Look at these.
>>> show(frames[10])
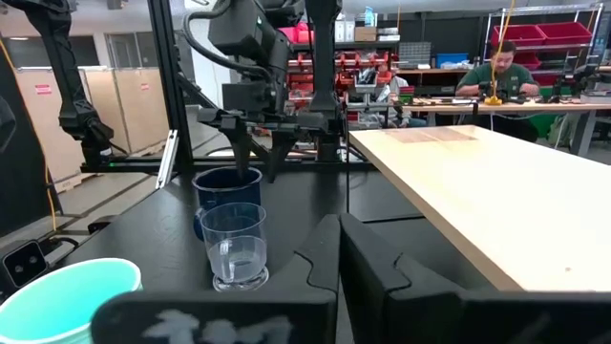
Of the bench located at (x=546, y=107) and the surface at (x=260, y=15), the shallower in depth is the surface at (x=260, y=15).
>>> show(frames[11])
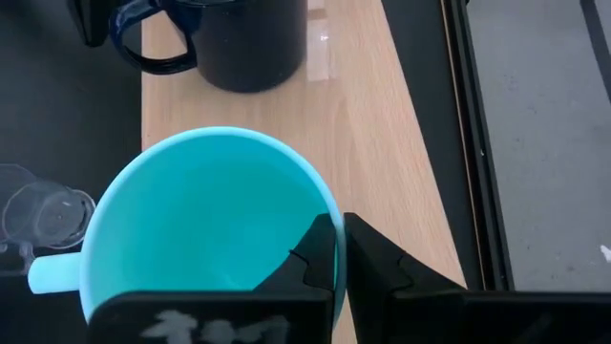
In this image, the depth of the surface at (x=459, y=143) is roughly 37.1 cm.
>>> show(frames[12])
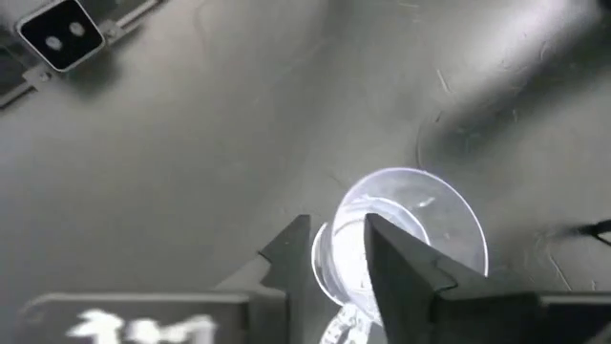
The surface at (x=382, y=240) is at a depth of 8.5 cm.
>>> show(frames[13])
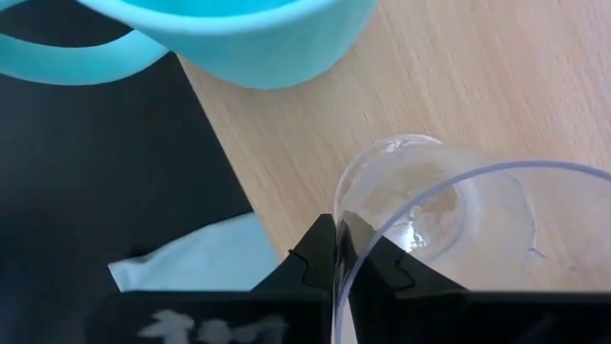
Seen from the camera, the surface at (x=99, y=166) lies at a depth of 29.8 cm.
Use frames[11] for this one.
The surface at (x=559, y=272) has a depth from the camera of 105.3 cm.
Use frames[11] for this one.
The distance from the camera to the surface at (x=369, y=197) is 20.4 cm.
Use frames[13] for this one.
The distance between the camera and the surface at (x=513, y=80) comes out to 13.9 cm.
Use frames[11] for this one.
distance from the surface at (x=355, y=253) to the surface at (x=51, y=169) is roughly 43.8 cm
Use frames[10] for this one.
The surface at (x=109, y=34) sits 381.5 cm from the camera.
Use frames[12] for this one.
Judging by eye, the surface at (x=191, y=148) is 24.5 cm from the camera.
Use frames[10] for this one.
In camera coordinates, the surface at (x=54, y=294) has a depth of 23.7 cm.
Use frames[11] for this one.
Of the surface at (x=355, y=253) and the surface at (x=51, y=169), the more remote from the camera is the surface at (x=51, y=169).
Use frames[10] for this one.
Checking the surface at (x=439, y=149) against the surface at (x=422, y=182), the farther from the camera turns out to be the surface at (x=439, y=149).
